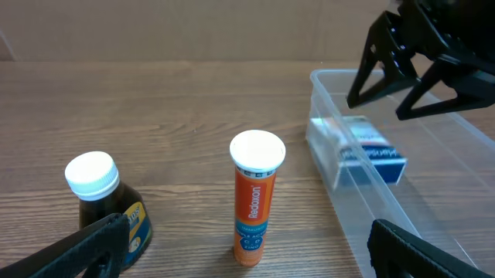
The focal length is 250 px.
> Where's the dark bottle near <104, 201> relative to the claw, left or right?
left
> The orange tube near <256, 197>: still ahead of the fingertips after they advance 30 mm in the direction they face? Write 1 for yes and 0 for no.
1
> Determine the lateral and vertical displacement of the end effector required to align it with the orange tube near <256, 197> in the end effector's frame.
right: 5 mm, down: 28 mm
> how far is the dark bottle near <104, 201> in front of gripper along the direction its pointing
68 mm
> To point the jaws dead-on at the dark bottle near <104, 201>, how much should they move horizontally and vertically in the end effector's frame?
left: 101 mm, down: 44 mm
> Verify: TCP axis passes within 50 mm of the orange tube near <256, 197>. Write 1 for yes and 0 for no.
1
